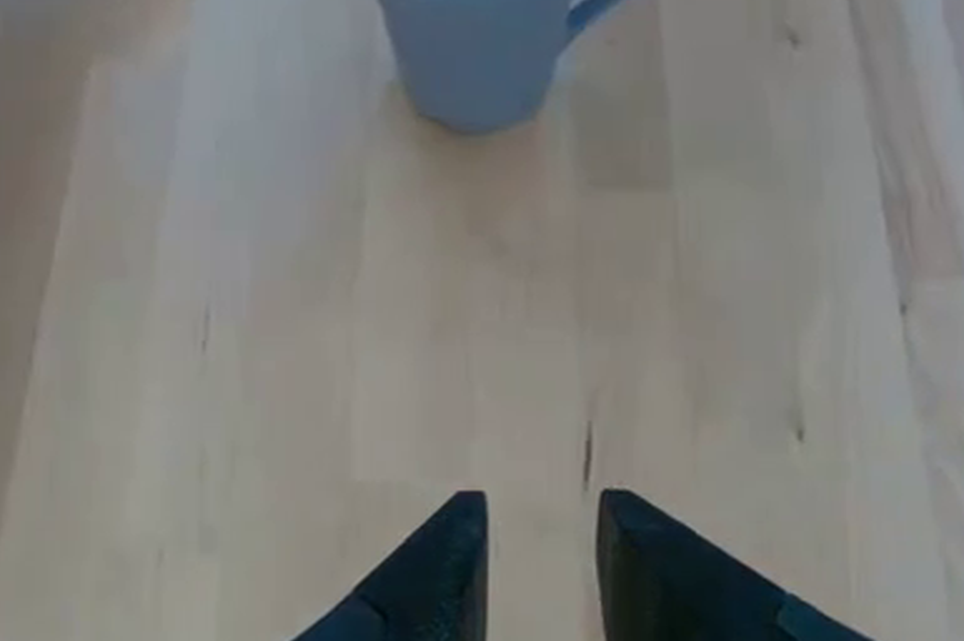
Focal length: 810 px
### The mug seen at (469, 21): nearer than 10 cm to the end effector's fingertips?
no

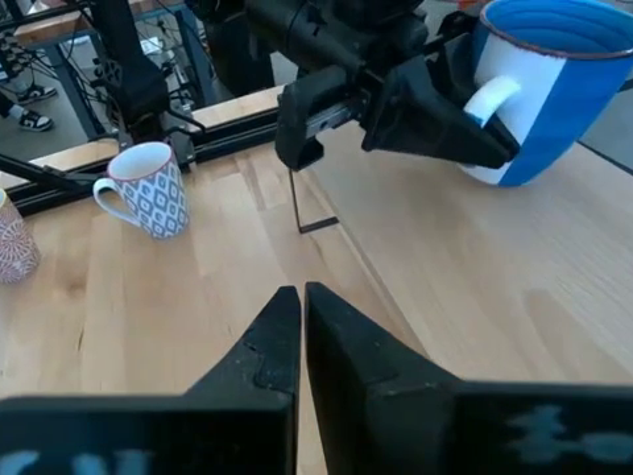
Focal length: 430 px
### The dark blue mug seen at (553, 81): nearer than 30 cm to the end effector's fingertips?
yes

